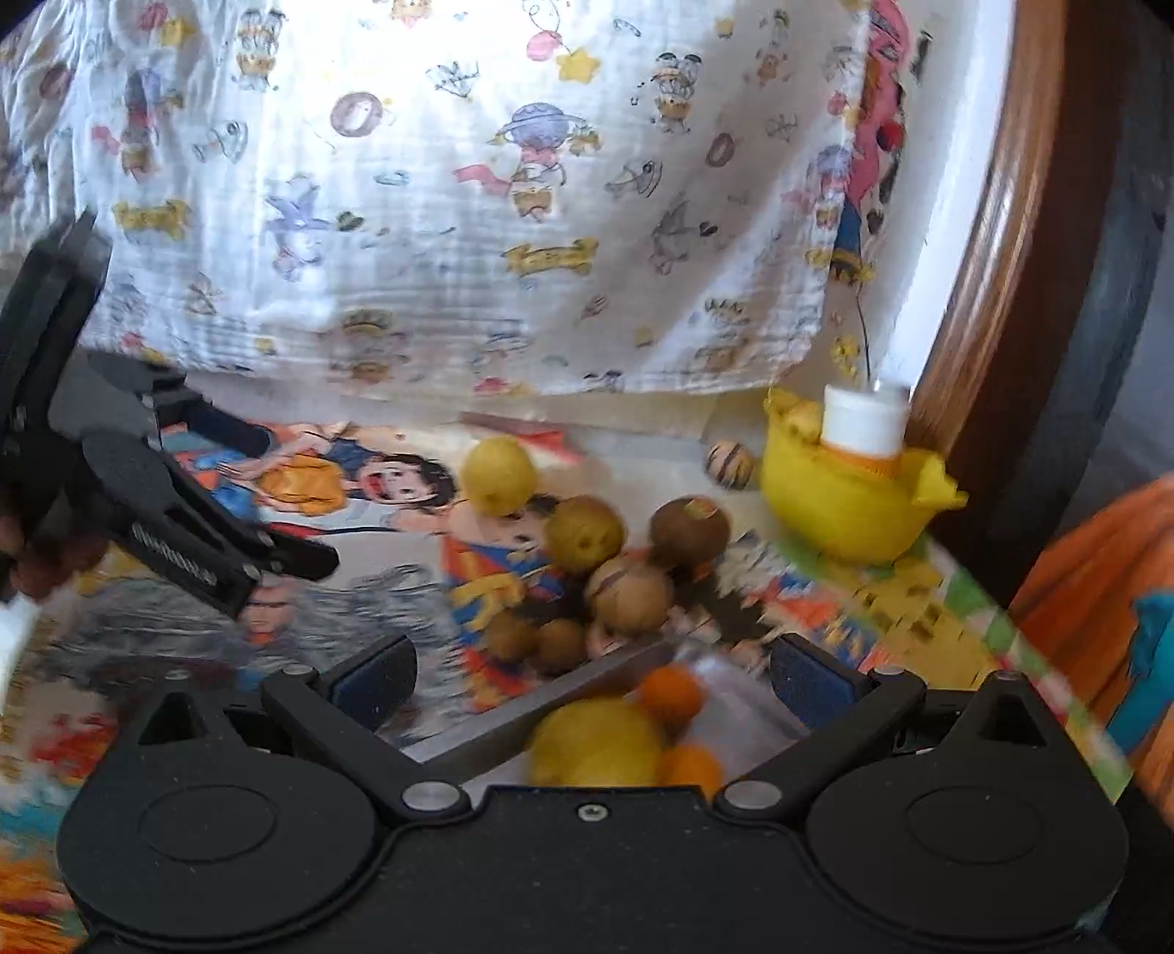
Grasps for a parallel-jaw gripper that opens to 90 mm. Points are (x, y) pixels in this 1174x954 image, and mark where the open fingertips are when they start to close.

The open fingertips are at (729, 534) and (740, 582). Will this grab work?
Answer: No

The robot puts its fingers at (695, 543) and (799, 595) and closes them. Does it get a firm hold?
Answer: No

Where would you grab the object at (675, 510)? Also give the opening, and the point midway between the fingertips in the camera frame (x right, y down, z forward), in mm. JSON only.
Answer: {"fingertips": [[634, 513], [739, 564]], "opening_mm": 88, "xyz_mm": [69, 24, 404]}

